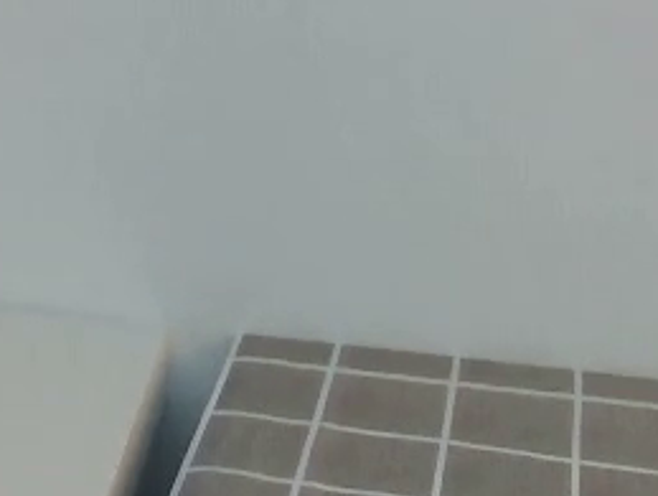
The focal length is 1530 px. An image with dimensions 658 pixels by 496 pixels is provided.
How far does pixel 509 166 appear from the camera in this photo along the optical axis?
0.610m

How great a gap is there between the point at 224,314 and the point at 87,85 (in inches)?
4.65

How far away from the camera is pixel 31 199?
0.644 meters

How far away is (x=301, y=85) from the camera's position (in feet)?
1.972

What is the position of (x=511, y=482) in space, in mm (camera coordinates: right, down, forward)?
(70, 89, 583)

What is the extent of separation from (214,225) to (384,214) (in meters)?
0.072

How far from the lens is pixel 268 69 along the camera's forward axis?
0.599 metres

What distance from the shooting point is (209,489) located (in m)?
0.565

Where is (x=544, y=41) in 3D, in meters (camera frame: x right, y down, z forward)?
(0.081, -0.078, 0.581)

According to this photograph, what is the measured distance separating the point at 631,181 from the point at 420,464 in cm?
13.9

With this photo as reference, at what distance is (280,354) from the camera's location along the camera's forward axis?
0.662 m

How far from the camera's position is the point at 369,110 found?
1.981 feet

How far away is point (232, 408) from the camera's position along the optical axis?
2.029 ft

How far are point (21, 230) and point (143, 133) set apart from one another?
0.074 metres

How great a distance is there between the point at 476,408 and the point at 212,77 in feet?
0.566

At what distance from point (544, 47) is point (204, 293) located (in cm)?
18.2

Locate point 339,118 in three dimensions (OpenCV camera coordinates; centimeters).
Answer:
(0.4, -5.1, 60.7)

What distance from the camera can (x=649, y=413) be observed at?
2.086 feet
